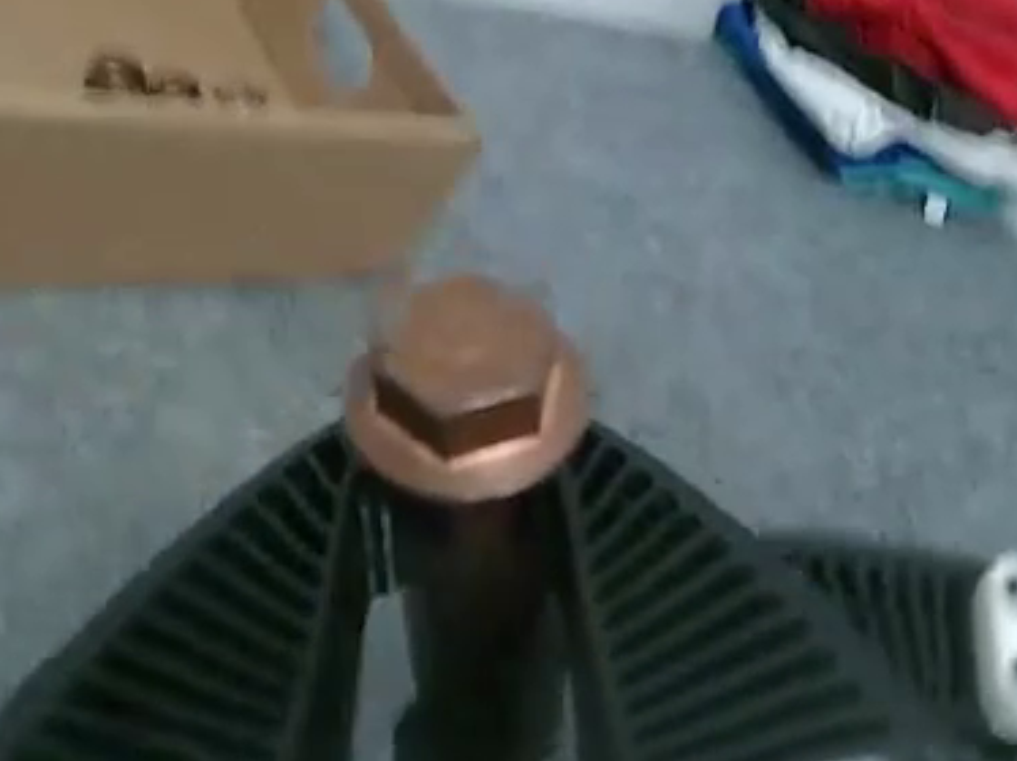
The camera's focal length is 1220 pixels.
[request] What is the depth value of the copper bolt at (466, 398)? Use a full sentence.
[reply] In camera coordinates, the copper bolt at (466, 398) has a depth of 109mm.
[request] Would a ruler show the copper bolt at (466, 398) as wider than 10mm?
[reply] Yep.
